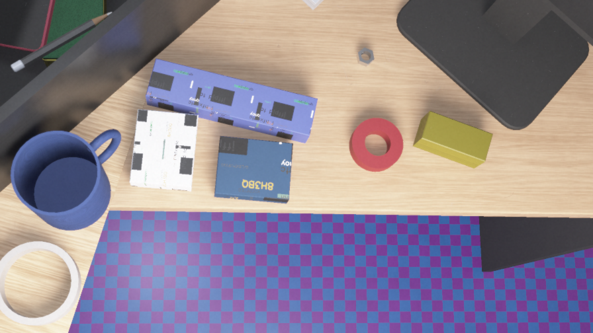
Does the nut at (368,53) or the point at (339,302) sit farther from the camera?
The point at (339,302).

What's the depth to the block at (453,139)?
94.7 cm.

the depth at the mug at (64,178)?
91.2 cm.

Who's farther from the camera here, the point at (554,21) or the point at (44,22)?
The point at (554,21).

